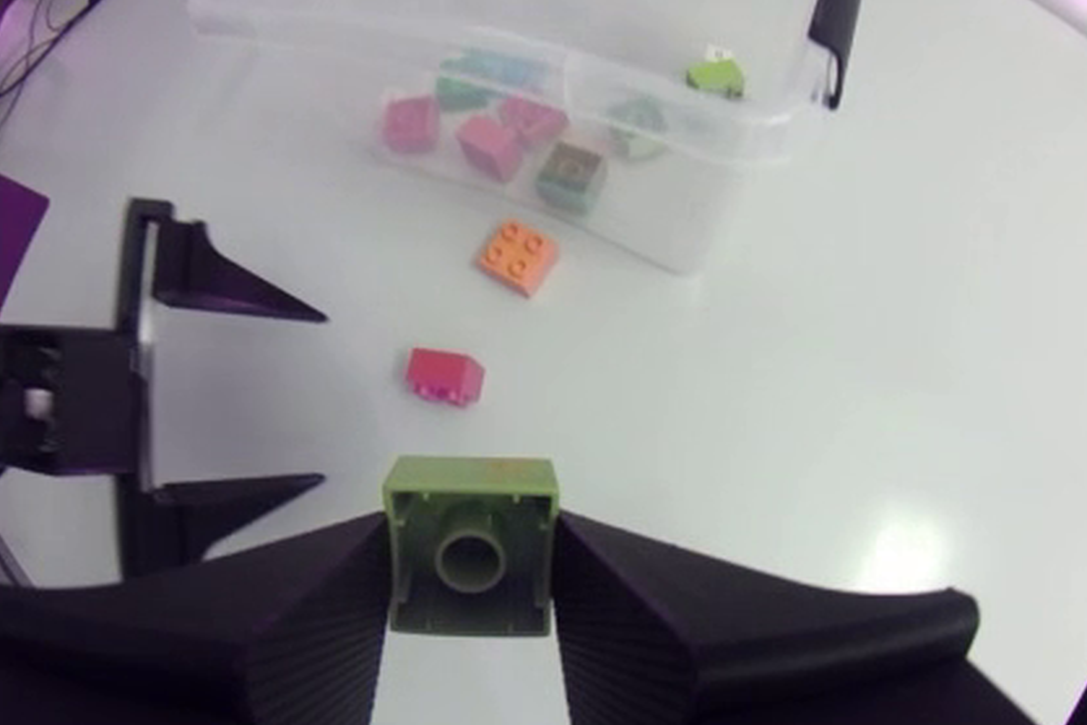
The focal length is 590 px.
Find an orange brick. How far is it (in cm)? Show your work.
Position in the image: (521, 253)
Edges: (490, 240), (547, 272)
Size in pixels = sqrt((547 - 490)^2 + (272 - 240)^2) = 65 px
Real size ≈ 3.6 cm
Depth = focal length * real size / size in pixels = 590 * 3.6 / 65 = 32.7 cm
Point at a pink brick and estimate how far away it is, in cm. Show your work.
Position in the image: (492, 152)
Edges: (463, 128), (520, 166)
Size in pixels = sqrt((520 - 463)^2 + (166 - 128)^2) = 69 px
Real size ≈ 4.0 cm
Depth = focal length * real size / size in pixels = 590 * 4.0 / 69 = 34.2 cm
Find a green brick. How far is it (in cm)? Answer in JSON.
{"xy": [469, 505], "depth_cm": 10.0}
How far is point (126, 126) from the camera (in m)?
0.490
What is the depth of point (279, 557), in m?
0.069
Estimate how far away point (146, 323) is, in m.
0.215
